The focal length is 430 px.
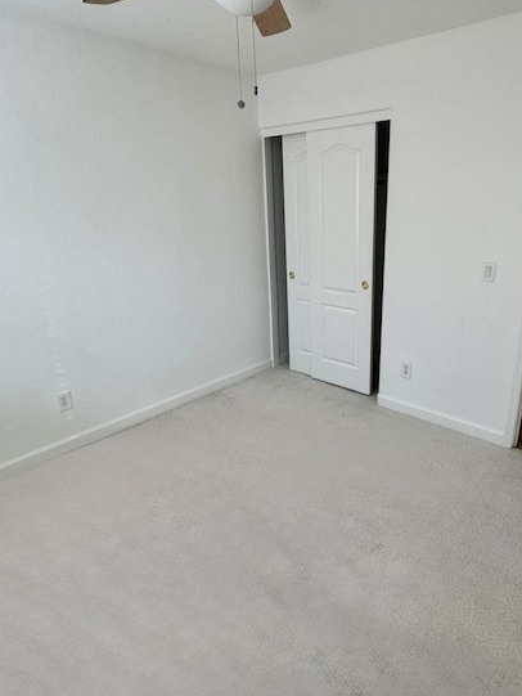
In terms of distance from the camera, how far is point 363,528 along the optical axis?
2.09m

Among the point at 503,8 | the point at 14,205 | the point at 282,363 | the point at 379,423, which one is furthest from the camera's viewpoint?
the point at 282,363

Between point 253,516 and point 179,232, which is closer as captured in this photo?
point 253,516

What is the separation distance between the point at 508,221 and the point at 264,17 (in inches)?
64.8

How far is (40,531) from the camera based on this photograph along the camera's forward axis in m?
2.26

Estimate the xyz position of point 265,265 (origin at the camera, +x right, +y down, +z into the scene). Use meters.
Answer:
(0.06, -0.73, 3.81)

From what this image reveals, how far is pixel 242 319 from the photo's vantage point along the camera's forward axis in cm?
377

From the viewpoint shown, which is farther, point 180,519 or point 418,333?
point 418,333

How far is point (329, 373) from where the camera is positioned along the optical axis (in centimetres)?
372

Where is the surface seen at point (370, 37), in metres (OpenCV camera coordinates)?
(0.66, -1.84, 2.47)

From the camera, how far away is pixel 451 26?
2259 mm

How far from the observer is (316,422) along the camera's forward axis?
3.09 m

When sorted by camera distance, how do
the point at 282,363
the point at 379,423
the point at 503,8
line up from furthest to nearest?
the point at 282,363, the point at 379,423, the point at 503,8

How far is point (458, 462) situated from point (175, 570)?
1686mm

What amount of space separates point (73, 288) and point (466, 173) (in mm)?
2476

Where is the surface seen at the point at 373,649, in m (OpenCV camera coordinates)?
(0.41, 1.08, 1.53)

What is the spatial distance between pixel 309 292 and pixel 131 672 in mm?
2769

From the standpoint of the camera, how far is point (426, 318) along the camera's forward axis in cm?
285

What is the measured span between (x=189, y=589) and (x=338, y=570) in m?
0.63

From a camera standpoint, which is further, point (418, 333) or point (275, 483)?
point (418, 333)

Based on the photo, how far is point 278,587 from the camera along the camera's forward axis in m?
1.82

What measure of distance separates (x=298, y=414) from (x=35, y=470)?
1.71m

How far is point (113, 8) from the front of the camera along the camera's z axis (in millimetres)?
2190
